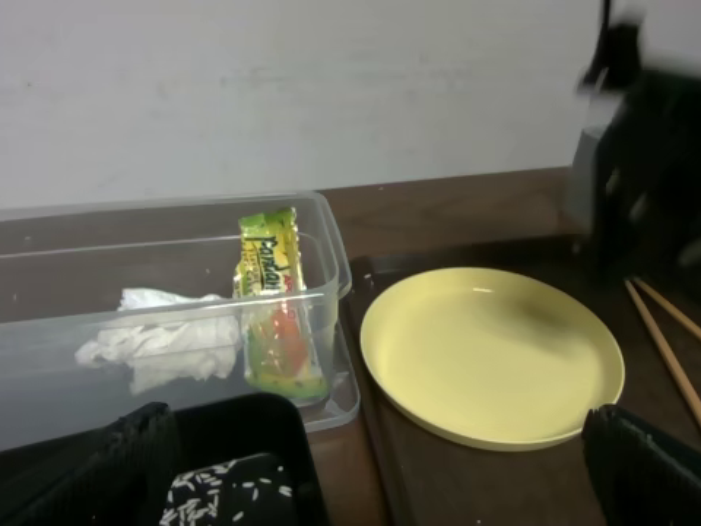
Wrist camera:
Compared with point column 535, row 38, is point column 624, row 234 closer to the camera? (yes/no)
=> yes
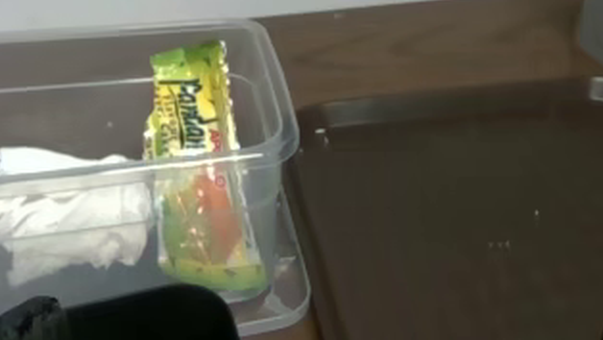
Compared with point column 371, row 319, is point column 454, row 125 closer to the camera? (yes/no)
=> no
